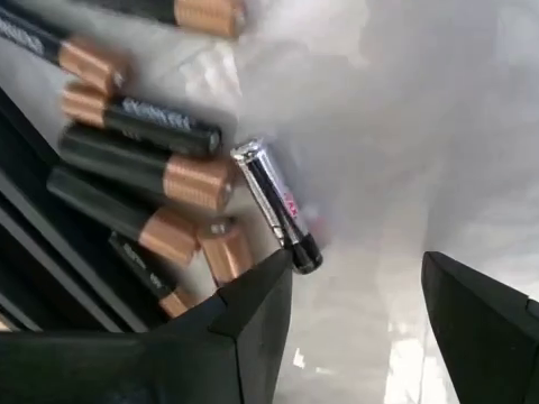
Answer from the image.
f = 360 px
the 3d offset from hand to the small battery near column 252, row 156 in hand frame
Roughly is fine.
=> left 3 cm, up 3 cm and back 0 cm
